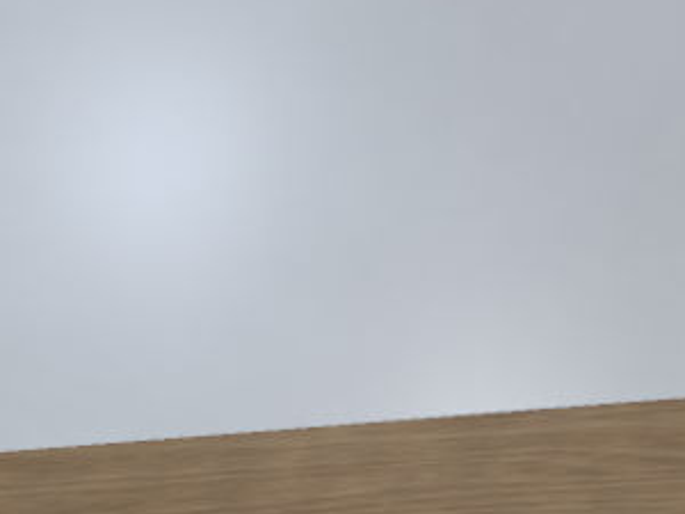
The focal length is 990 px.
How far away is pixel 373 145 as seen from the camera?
0.665 ft

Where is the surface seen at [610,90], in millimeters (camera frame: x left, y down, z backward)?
(-54, -33, -197)

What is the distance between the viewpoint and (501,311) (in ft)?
0.718

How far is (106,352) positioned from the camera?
0.740 feet

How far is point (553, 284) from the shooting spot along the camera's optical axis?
0.216 meters

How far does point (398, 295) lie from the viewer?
218 millimetres

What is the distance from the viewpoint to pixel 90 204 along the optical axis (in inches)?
8.27

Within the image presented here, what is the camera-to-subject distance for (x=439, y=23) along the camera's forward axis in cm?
19.2

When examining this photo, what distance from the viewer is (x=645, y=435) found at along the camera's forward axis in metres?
1.090

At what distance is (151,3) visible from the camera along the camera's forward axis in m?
0.192
